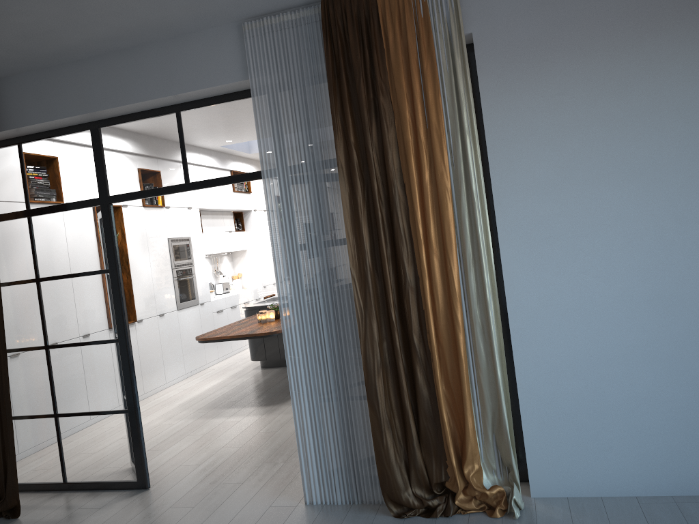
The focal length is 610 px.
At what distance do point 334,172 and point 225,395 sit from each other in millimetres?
4251

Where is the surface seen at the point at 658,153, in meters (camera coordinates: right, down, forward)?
(1.66, -0.50, 3.25)

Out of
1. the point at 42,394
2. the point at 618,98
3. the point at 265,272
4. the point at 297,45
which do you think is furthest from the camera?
the point at 265,272

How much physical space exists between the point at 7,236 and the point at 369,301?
9.80 feet

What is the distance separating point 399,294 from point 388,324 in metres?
0.19

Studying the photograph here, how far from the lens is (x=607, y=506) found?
328 centimetres

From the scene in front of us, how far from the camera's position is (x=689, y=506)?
317 centimetres

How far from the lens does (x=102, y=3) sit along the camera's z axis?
10.9 ft

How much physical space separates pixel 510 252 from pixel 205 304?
651 cm

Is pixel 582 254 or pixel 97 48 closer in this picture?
pixel 582 254

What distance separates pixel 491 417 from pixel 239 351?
7.13m

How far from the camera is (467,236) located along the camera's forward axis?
3.44 m

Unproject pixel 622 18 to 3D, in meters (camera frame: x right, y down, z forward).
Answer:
(1.47, -1.23, 3.26)

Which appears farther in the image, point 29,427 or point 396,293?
point 29,427

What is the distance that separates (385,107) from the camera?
3.52 m

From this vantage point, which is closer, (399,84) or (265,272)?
(399,84)

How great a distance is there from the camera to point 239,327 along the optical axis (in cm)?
685

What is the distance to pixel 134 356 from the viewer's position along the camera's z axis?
733cm

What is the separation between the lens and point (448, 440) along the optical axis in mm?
3404

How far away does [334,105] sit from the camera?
11.6ft

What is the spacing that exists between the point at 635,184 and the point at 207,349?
7.06 m

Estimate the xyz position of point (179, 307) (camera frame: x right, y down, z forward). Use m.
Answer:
(-2.36, 0.85, 8.40)

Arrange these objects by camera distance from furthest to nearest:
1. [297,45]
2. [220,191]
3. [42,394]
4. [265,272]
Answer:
[265,272] > [220,191] > [42,394] > [297,45]
